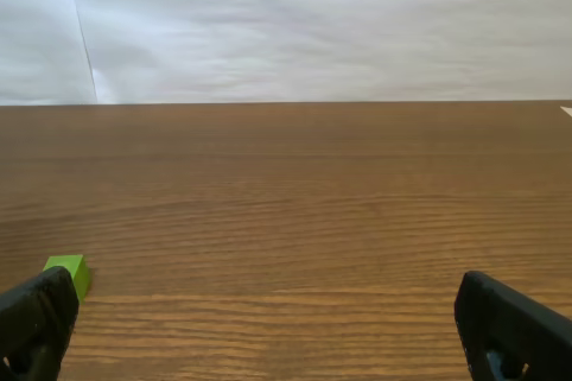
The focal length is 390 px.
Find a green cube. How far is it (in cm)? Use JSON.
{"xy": [82, 275], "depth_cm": 30.4}
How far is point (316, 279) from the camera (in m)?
0.325
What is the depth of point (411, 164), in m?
0.475
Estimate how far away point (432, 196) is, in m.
0.420
